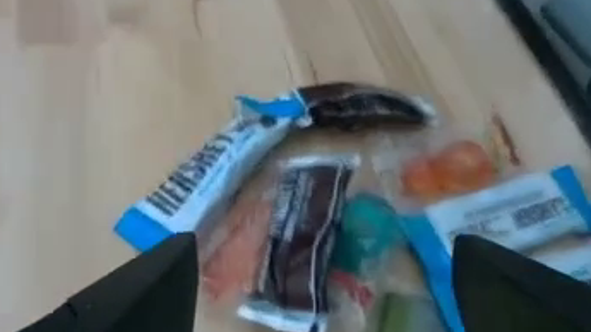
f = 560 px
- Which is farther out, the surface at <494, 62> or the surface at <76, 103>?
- The more distant is the surface at <494, 62>.
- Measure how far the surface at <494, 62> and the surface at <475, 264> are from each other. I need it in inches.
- It comes to 9.5 inches.
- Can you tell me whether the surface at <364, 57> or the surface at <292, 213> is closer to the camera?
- That would be the surface at <292, 213>.
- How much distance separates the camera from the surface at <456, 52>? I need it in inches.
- The depth is 12.2 inches.
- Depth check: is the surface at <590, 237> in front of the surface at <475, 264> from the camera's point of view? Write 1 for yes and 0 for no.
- 0
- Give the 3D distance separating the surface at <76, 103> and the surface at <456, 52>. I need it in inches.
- My estimate is 8.0 inches.
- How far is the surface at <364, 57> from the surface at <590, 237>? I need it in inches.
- It's about 5.4 inches.
